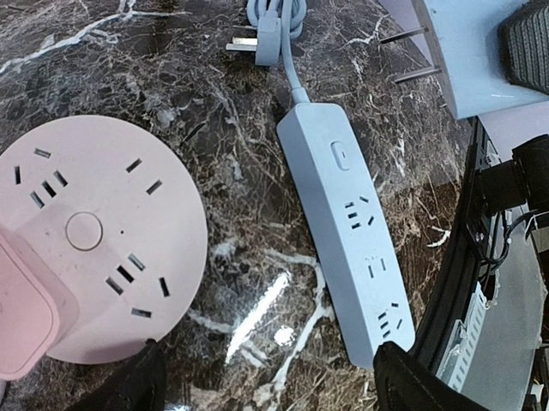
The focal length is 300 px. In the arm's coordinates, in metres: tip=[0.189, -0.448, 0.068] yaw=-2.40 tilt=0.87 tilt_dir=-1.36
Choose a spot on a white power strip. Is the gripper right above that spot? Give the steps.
White power strip: pixel (344, 213)
Going straight down, the gripper lands at: (219, 341)
Offset right in the image ≈ 0.062 m
Offset up in the image ≈ 0.068 m
Image right, in the arm's axes = (cos(yaw), sin(yaw)) = (cos(-2.40), sin(-2.40)) = (-0.737, -0.675)
Image up, in the arm's axes = (-sin(yaw), cos(yaw)) = (0.675, -0.737)
Move = offset right × image right + offset up × image up = 0.062 × (-0.737, -0.675) + 0.068 × (0.675, -0.737) = (0.000, -0.092) m
New position = tip + move = (0.189, -0.448) + (0.000, -0.092) = (0.189, -0.540) m
Length of the move = √(0.000² + (-0.092)²) = 0.092 m
Lined up (within 0.02 m)? 0.092 ≥ 0.02, so no
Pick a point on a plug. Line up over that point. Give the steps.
Plug: pixel (266, 46)
Going straight down, the gripper lands at: (219, 341)
Offset right in the image ≈ 0.014 m
Offset up in the image ≈ 0.174 m
Image right, in the arm's axes = (cos(yaw), sin(yaw)) = (cos(-2.40), sin(-2.40)) = (-0.737, -0.675)
Image up, in the arm's axes = (-sin(yaw), cos(yaw)) = (0.675, -0.737)
Move = offset right × image right + offset up × image up = 0.014 × (-0.737, -0.675) + 0.174 × (0.675, -0.737) = (0.107, -0.138) m
New position = tip + move = (0.189, -0.448) + (0.107, -0.138) = (0.296, -0.586) m
Length of the move = √(0.107² + (-0.138)²) = 0.175 m
Lined up before moving (within 0.02 m)? 0.175 ≥ 0.02, so no
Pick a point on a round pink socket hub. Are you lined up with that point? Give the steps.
Round pink socket hub: pixel (101, 201)
Going straight down, the gripper lands at: (219, 341)
Offset right in the image ≈ -0.061 m
Offset up in the image ≈ 0.057 m
Image right, in the arm's axes = (cos(yaw), sin(yaw)) = (cos(-2.40), sin(-2.40)) = (-0.737, -0.675)
Image up, in the arm's axes = (-sin(yaw), cos(yaw)) = (0.675, -0.737)
Move = offset right × image right + offset up × image up = -0.061 × (-0.737, -0.675) + 0.057 × (0.675, -0.737) = (0.083, -0.001) m
New position = tip + move = (0.189, -0.448) + (0.083, -0.001) = (0.272, -0.449) m
Length of the move = √(0.083² + (-0.001)²) = 0.083 m
Lined up (within 0.02 m)? 0.083 ≥ 0.02, so no
